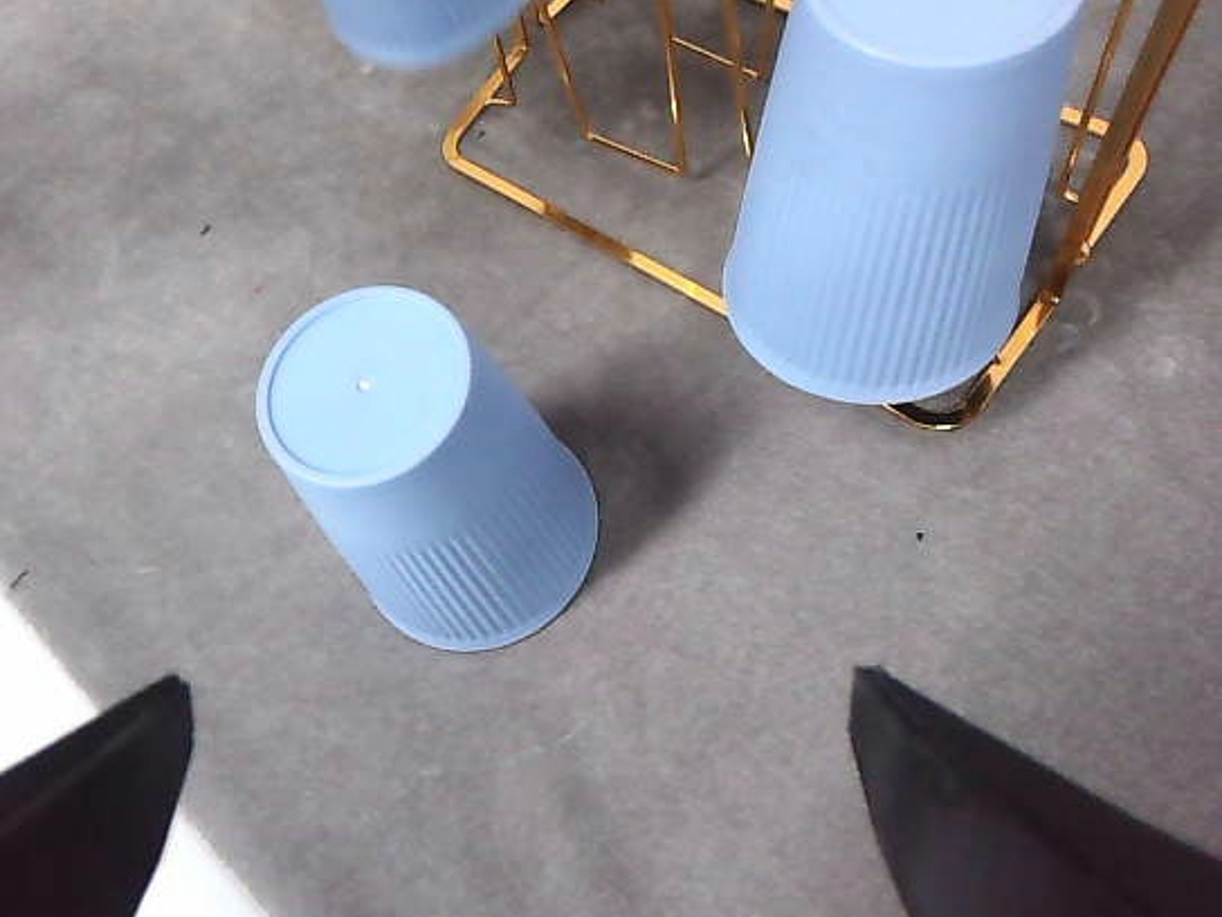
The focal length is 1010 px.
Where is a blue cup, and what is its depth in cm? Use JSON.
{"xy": [874, 268], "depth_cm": 24.5}
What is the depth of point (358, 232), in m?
0.406
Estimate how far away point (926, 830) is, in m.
0.103
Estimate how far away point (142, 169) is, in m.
0.447
